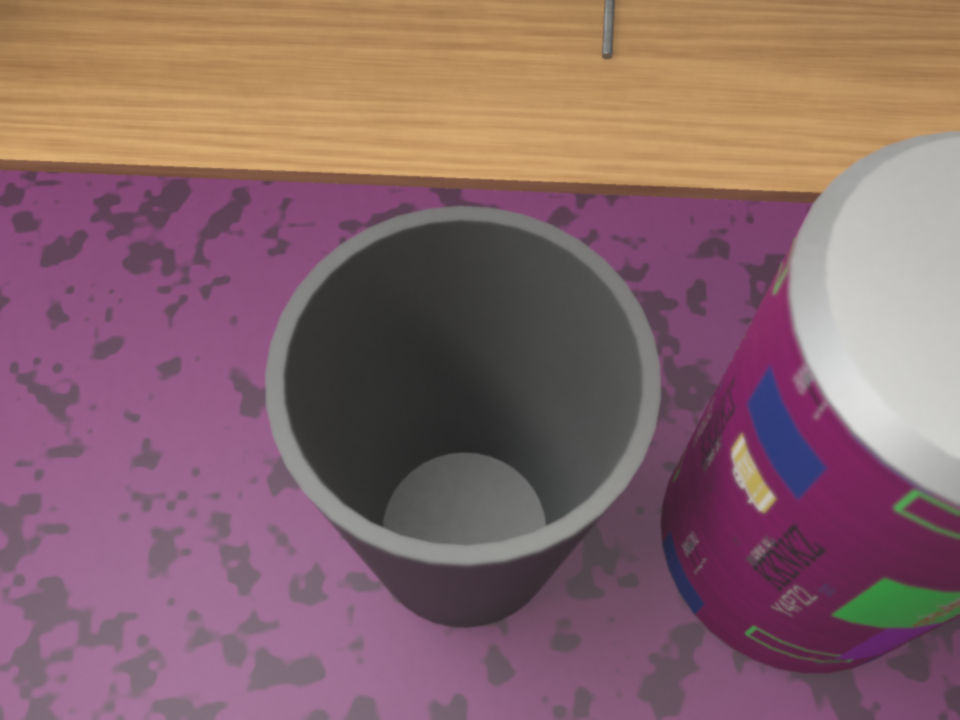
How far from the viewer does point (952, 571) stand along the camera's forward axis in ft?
0.522

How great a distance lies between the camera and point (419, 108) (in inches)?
12.18

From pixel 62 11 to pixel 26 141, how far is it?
0.166 feet

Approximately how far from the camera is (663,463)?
267 millimetres

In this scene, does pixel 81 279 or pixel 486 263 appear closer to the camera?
pixel 486 263

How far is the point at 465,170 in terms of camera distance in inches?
11.80

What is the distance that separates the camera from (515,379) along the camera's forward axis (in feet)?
0.746

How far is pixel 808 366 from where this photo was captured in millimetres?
148

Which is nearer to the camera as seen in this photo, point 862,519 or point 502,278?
point 862,519

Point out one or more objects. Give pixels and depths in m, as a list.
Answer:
- can (836, 433): 0.148 m

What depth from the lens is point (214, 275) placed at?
0.289 m

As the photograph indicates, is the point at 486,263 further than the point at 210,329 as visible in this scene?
No

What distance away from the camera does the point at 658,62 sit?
31.8 centimetres

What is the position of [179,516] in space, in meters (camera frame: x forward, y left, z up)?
(0.259, 0.075, -0.039)

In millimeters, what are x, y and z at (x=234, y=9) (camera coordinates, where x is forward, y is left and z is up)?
(326, 77, 110)

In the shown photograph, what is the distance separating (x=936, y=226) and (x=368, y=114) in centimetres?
19.2

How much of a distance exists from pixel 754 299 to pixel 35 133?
21.3 centimetres

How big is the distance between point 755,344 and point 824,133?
160mm
